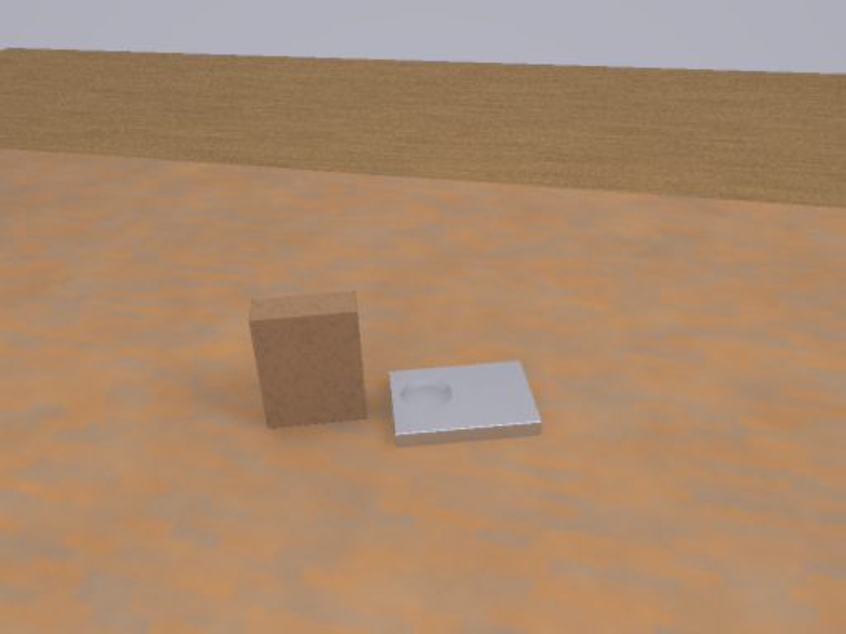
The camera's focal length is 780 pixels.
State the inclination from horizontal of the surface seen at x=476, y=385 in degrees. 0
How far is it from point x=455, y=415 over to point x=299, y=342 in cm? 9.7
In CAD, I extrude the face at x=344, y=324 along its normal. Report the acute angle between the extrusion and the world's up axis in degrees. 90
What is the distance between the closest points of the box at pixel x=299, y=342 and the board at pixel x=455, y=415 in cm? 1.5
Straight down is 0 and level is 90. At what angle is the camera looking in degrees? 59
